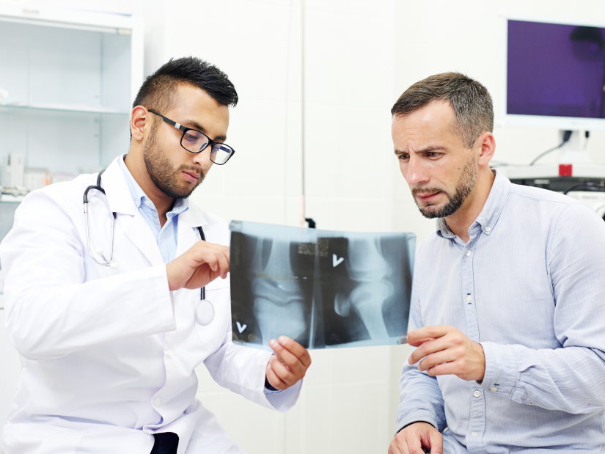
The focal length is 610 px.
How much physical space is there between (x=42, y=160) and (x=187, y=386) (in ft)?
5.06

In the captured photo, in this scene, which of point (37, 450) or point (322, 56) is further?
point (322, 56)

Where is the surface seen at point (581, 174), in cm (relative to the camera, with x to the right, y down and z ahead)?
(94, -18, 204)

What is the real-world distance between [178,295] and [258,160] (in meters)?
1.00

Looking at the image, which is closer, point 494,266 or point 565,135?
point 494,266

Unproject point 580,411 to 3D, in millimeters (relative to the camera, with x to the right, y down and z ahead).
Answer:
(524, 348, 1144)

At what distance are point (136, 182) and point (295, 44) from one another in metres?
1.09

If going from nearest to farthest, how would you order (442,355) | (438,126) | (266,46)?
(442,355)
(438,126)
(266,46)

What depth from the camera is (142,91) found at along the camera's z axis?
1535 millimetres

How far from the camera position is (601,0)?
9.87 feet

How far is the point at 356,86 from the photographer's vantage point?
241 centimetres

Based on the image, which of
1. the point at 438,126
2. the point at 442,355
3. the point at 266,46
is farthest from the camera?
the point at 266,46

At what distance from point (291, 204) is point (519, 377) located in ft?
4.40

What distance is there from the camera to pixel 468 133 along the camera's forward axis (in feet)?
4.25

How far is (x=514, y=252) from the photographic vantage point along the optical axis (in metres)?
1.28

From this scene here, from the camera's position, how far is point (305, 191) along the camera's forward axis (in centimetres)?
237

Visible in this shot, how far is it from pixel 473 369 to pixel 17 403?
0.95 metres

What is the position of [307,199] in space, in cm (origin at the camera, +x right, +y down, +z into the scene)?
(2, -11, 236)

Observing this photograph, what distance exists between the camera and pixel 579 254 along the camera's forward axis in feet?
3.90

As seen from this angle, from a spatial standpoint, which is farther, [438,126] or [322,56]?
[322,56]

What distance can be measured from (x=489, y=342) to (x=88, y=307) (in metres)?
0.73

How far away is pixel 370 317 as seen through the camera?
1.05 m

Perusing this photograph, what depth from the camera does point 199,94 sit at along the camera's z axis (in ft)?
4.66
